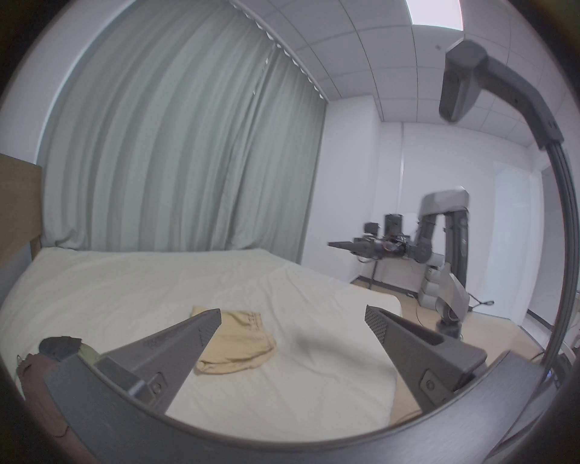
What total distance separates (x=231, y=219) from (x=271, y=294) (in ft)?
3.101

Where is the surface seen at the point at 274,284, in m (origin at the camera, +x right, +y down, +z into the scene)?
(-0.094, 0.309, 0.907)

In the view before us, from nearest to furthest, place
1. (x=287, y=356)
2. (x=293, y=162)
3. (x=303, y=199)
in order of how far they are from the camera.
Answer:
(x=287, y=356) → (x=293, y=162) → (x=303, y=199)

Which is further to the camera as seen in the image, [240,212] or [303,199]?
[303,199]

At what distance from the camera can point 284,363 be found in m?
0.370

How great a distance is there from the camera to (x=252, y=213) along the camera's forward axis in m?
1.584

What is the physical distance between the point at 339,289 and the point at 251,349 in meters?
0.777

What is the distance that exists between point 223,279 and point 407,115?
11.517 ft

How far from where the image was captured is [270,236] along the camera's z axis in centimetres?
190.7

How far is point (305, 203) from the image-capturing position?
2249mm

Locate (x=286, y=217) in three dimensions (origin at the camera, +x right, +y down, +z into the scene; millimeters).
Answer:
(-43, -199, 2011)

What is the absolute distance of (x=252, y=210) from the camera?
1.577 m

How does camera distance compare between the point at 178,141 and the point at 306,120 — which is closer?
the point at 178,141

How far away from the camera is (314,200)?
2.339 m

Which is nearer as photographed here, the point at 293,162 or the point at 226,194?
the point at 226,194

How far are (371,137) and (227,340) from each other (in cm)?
263.9

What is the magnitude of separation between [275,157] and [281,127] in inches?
15.12

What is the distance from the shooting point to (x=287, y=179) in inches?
74.00

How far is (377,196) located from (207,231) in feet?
8.374

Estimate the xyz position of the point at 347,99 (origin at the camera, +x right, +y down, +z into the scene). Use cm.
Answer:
(96.6, -221.7, 203.5)

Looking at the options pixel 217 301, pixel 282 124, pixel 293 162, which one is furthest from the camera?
pixel 293 162

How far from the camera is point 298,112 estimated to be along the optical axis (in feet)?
5.737

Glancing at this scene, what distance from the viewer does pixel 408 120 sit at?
200.6 centimetres
